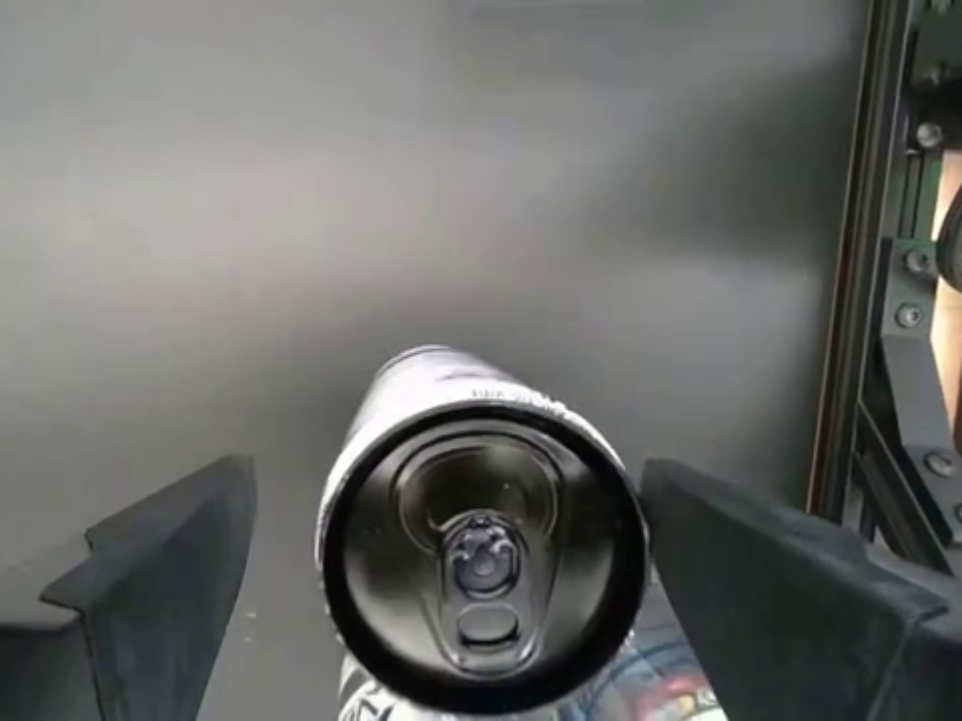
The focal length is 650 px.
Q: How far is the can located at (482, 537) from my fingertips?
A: roughly 1.3cm
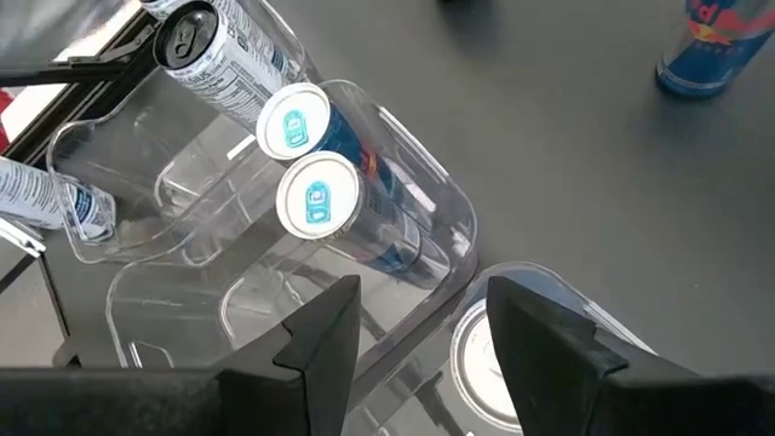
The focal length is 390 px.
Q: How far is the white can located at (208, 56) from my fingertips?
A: roughly 23.1cm
